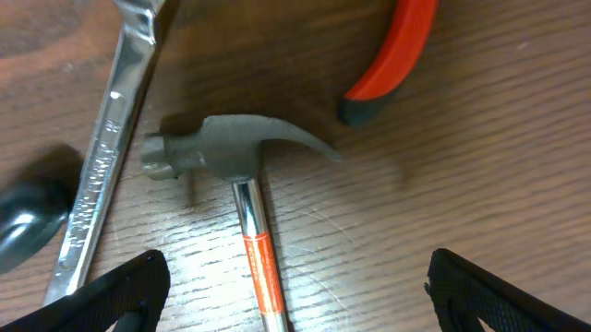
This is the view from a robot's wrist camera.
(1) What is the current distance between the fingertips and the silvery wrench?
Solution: 9.2 cm
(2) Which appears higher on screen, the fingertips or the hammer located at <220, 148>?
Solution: the hammer located at <220, 148>
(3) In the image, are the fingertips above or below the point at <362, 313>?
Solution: above
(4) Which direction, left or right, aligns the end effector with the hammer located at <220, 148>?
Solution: left
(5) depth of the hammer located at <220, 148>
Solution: 10.1 cm
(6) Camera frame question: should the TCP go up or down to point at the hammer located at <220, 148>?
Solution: up
